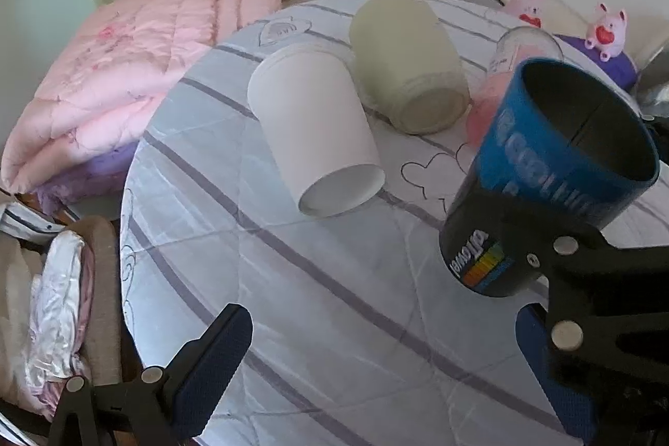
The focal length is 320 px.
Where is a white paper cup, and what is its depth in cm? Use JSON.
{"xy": [316, 137], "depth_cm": 16.0}
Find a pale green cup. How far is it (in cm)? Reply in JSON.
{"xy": [410, 65], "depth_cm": 19.2}
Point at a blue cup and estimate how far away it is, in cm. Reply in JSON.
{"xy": [550, 179], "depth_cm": 9.0}
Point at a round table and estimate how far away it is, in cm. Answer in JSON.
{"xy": [336, 339], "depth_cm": 15.3}
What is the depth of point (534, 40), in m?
0.217
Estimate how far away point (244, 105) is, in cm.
23.7
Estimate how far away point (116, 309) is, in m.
0.395
